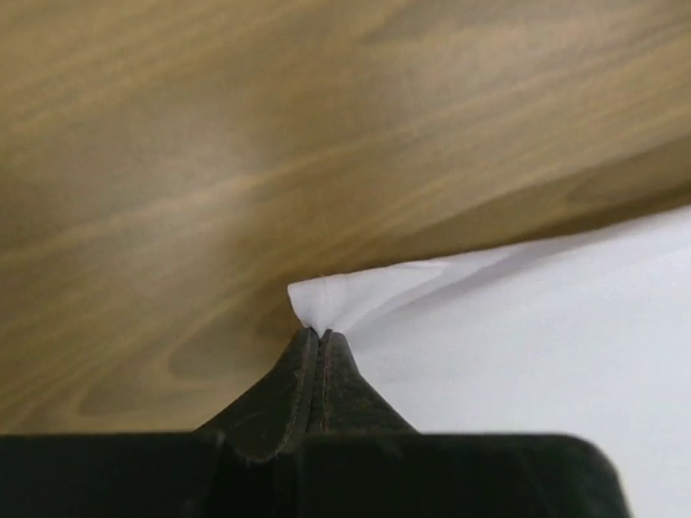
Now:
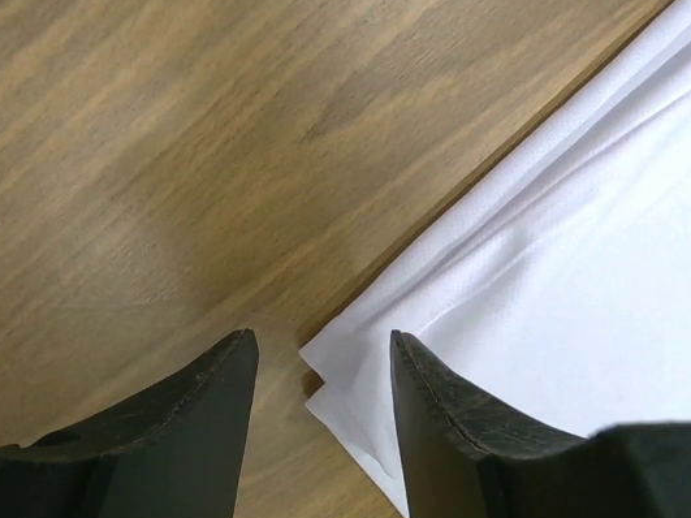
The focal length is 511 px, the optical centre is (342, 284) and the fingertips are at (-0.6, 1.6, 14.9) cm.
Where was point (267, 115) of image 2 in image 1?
[331, 3]
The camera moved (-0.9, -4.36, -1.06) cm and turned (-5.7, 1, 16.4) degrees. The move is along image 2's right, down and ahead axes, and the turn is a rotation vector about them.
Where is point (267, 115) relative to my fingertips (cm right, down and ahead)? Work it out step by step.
Match in image 1: (331, 3)
Lens distortion: small
Corrected for the turn = (331, 3) rotated by (5.7, -1, -16.4) degrees = (230, -50)
Shift in y = -50 - 115 = -165 px
Pixels from centre = -50 - 284 = -334 px
Depth = (focal length · move down - pixels from centre · move ahead) / shift = (511 · (-4.36) - (-334) · (-1.06)) / (-165) = (-2227.96 - 354.04) / (-165) = -2582 / (-165) = 15.6 cm
Right of the camera = (x - centre x) · depth / focal length = (267 - 342) · 15.6 / 511 = -2.3 cm
Down from the camera = (y - centre y) · depth / focal length = (115 - 284) · 15.6 / 511 = -5.2 cm
From the fingertips = (right, down, depth) - fingertips = (-2.3, -5.2, 15.6) - (-0.6, 1.6, 14.9) = (-1.7, -6.8, 0.7) cm
Would closing now pinch that exact spot? no
